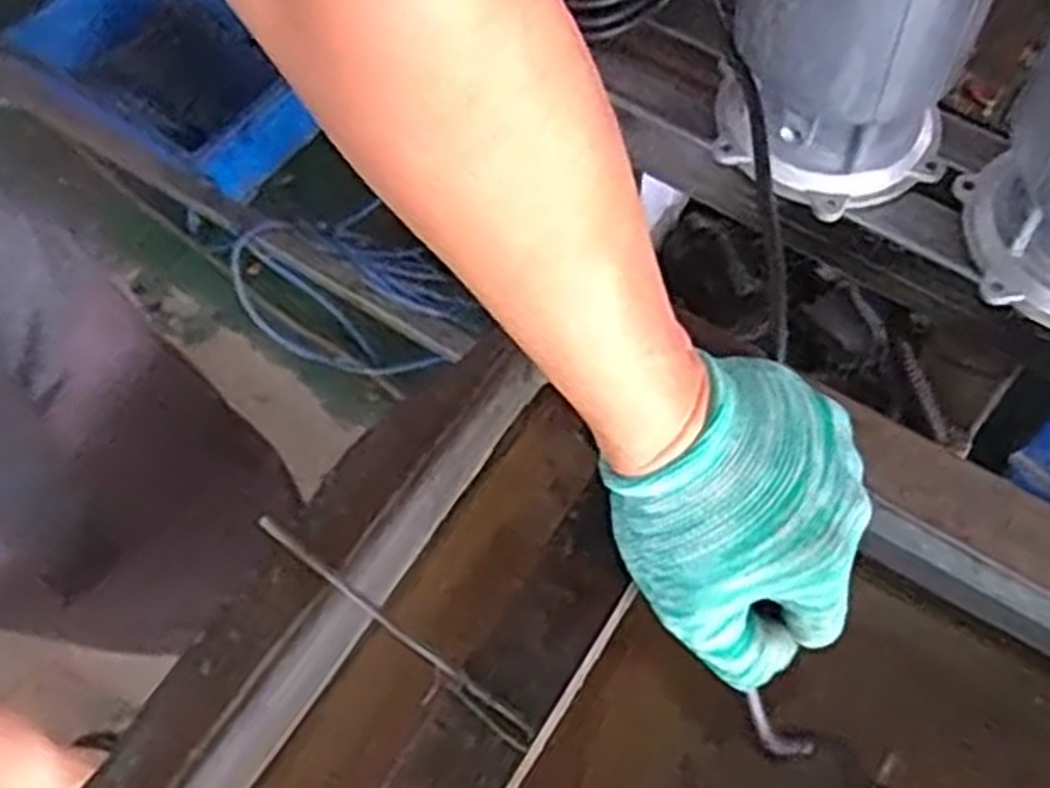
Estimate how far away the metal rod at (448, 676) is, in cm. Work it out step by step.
Opposite edges: (264, 519), (529, 746)
Real size ≈ 14.8 cm
Size in pixels = sqrt((529 - 264)^2 + (746 - 519)^2) = 349 px
Focal length ≈ 1030 px
Distance = focal length * real size / size in pixels = 1030 * 14.8 / 349 = 43.7 cm
